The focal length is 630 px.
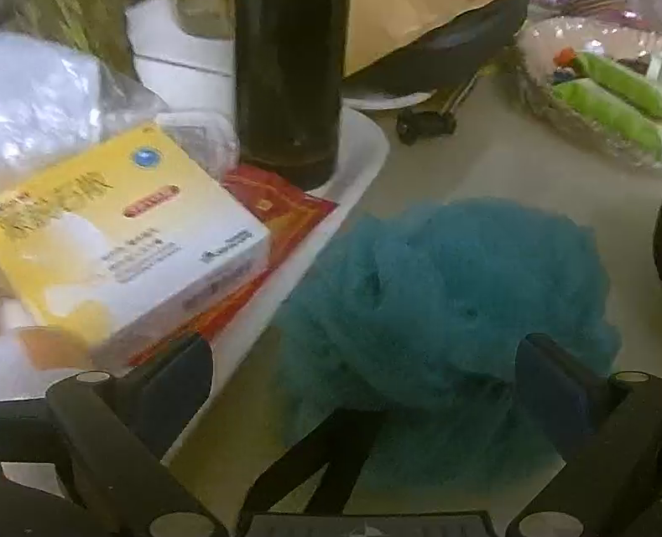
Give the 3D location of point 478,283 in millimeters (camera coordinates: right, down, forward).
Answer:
(45, 5, 187)

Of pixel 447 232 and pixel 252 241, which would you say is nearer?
pixel 447 232

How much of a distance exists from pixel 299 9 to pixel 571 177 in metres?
0.216

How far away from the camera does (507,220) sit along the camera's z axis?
20.5 cm

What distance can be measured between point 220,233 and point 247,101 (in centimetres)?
9.4

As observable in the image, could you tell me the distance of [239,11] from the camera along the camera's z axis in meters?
0.305

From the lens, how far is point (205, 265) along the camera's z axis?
267 millimetres

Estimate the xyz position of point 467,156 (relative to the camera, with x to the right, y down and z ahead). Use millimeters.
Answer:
(92, -75, 408)

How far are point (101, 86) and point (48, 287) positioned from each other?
0.417 feet

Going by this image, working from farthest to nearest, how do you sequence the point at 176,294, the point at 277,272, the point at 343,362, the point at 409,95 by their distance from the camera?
1. the point at 409,95
2. the point at 277,272
3. the point at 176,294
4. the point at 343,362

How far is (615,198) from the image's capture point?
1.246ft

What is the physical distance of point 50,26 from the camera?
1.049ft

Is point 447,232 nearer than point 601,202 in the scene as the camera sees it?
Yes

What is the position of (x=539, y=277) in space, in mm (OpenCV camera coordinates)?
(66, 4, 192)

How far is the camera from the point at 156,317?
252mm

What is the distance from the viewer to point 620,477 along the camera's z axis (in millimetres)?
70

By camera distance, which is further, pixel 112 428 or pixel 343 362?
pixel 343 362

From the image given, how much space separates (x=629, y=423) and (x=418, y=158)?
33.3 centimetres

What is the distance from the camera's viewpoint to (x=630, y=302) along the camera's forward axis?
31.2cm

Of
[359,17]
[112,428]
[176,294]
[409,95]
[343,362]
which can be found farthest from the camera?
[409,95]

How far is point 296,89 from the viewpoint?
327mm

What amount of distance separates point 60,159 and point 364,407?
0.201m

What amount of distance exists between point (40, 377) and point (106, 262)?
0.086 meters
